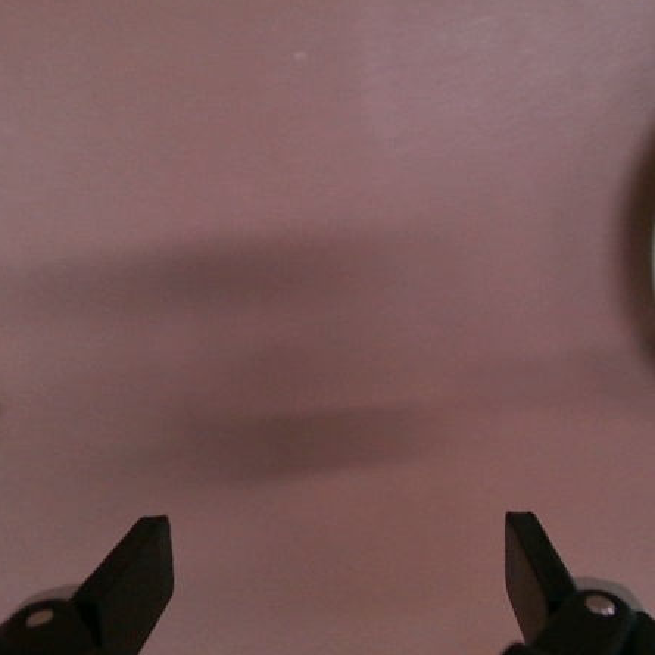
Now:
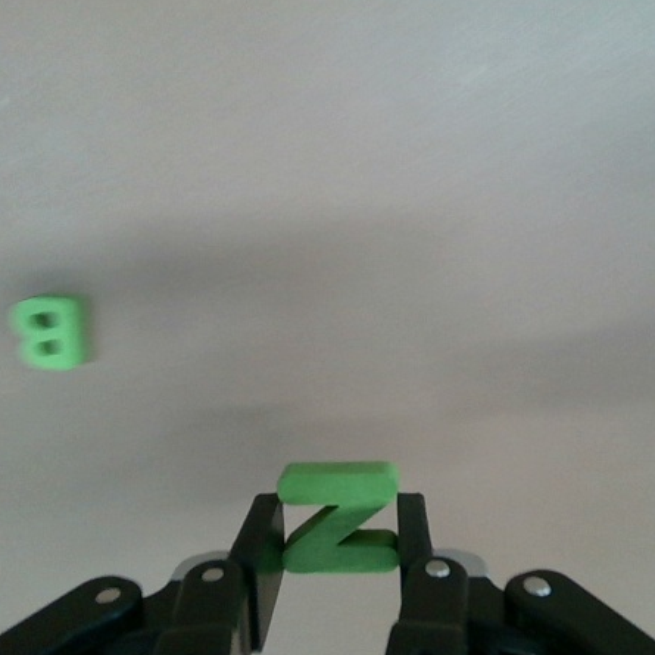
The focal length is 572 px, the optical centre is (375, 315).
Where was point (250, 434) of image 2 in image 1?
[98, 370]
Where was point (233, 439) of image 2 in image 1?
[82, 373]
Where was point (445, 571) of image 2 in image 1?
on the gripper
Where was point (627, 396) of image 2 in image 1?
[440, 359]
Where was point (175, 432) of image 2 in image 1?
[30, 363]
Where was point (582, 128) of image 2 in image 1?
[394, 111]
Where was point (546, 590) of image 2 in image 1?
on the gripper
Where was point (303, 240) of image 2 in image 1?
[147, 195]
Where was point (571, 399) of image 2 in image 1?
[389, 358]
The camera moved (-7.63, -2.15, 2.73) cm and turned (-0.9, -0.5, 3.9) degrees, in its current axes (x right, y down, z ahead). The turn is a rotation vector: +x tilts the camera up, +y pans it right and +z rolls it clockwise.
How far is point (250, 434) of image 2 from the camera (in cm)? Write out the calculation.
Match in image 1: (98, 370)
Lens distortion: small
Corrected for the turn = (98, 370) rotated by (0.9, 0.5, -3.9) degrees = (109, 379)
Shift in x = 109 - 250 = -141 px
Pixels from centre = 109 - 375 = -266 px
Depth = (focal length * move right - pixels from centre * move ahead) / shift = (572 * (-7.63) - (-266) * 2.73) / (-141) = (-4364.36 - (-726.18)) / (-141) = -3638.18 / (-141) = 25.8 cm
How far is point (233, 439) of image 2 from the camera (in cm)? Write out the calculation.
Match in image 1: (82, 373)
Lens distortion: small
Corrected for the turn = (82, 373) rotated by (0.9, 0.5, -3.9) degrees = (93, 383)
Shift in x = 93 - 233 = -140 px
Pixels from centre = 93 - 375 = -282 px
Depth = (focal length * move right - pixels from centre * move ahead) / shift = (572 * (-7.63) - (-282) * 2.73) / (-140) = (-4364.36 - (-769.86)) / (-140) = -3594.5 / (-140) = 25.7 cm
